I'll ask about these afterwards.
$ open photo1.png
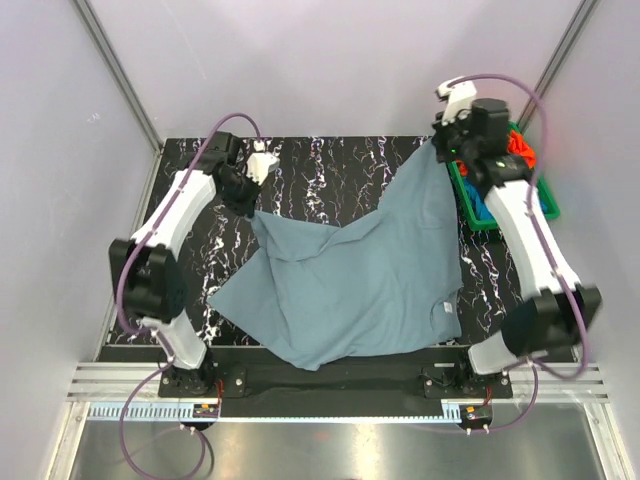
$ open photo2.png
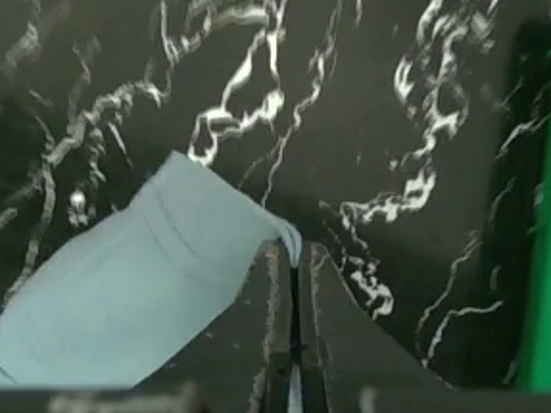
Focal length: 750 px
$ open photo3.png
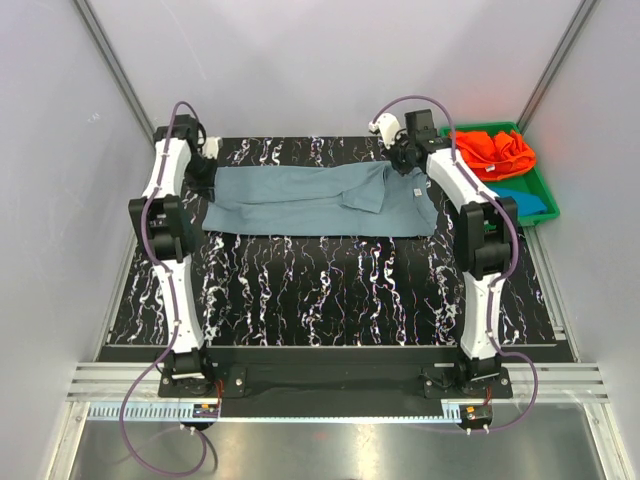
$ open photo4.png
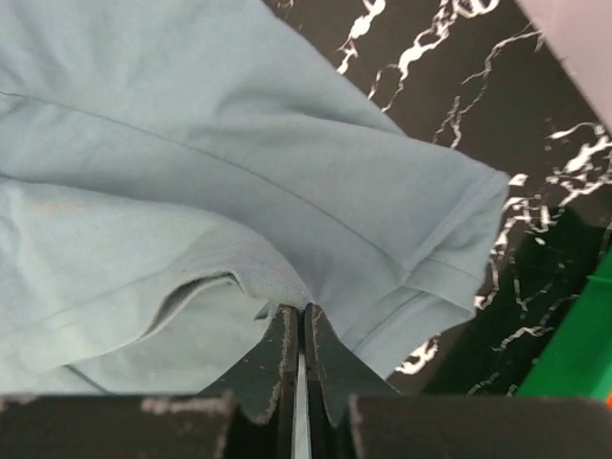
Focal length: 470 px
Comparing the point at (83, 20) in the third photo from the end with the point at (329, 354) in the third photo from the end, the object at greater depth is the point at (83, 20) in the third photo from the end.
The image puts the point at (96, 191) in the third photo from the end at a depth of forty-five centimetres.
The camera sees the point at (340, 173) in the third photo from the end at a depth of forty-seven centimetres.
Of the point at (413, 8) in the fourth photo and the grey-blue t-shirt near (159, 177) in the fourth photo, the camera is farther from the point at (413, 8) in the fourth photo.
